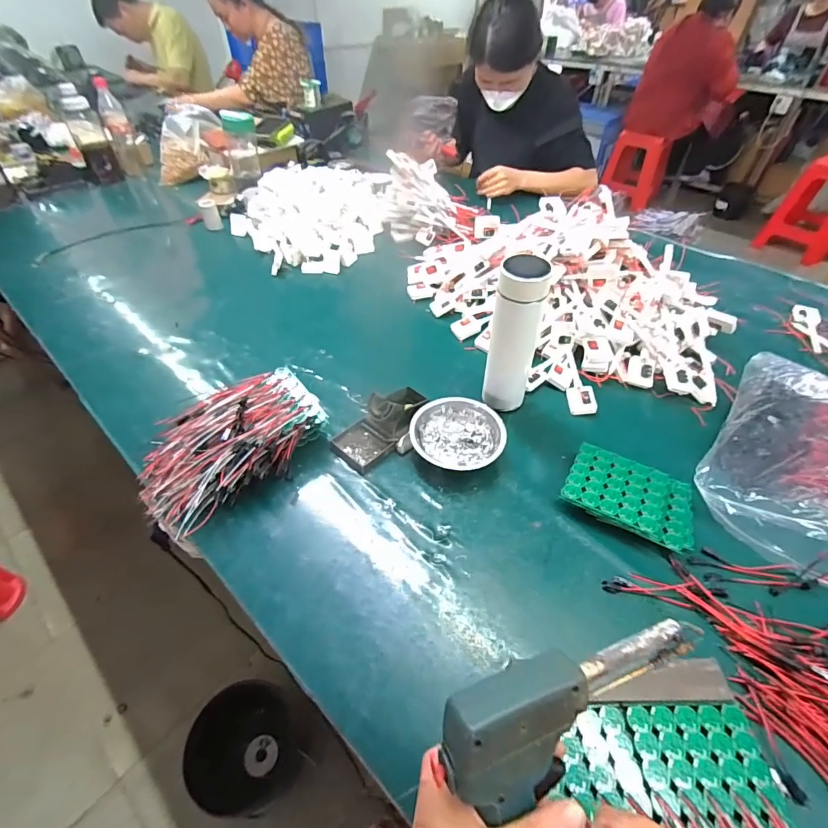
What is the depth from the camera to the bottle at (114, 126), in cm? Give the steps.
Edge pixels: (97, 76), (138, 176)
Physical span across the view ~ 32.3 cm
Apparent span = sqrt((138 - 97)**2 + (176 - 76)**2) = 108 px
Focal length ~ 420 px
Depth = focal length * physical span / apparent span = 420 * 32.3 / 108 = 125.6 cm
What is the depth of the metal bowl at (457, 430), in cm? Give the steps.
Edge pixels: (407, 434), (507, 434)
Physical span across the view ~ 14.0 cm
Apparent span = 507 - 407 = 100 px
Depth = focal length * physical span / apparent span = 420 * 14.0 / 100 = 58.8 cm
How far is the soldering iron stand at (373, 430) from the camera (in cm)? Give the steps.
Edge pixels: (413, 389), (347, 464)
Physical span across the view ~ 14.0 cm
Apparent span = sqrt((413 - 347)**2 + (464 - 389)**2) = 100 px
Depth = focal length * physical span / apparent span = 420 * 14.0 / 100 = 58.8 cm
